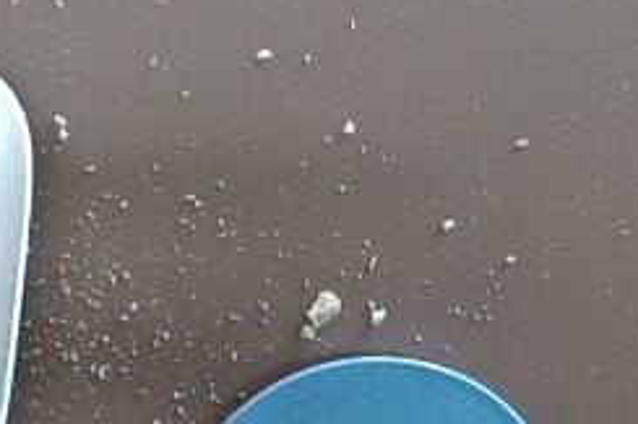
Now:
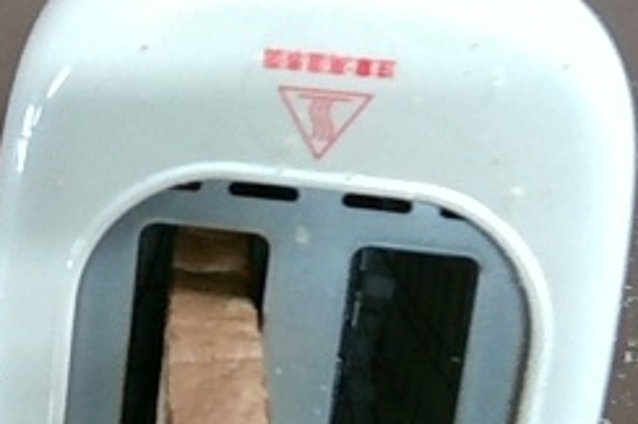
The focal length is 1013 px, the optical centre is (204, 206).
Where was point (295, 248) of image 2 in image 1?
out of view
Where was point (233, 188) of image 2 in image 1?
out of view
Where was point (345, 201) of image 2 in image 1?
out of view
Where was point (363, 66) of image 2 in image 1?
out of view
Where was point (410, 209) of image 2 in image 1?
out of view
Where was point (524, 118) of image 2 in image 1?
out of view
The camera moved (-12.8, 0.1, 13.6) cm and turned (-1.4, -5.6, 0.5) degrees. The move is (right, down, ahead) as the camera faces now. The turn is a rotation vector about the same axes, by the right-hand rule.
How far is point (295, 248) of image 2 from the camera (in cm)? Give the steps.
Match in image 1: out of view, so can't triangulate
Depth ~ 19.7 cm
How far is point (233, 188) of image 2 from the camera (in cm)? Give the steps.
Match in image 1: out of view, so can't triangulate
Depth ~ 19.4 cm
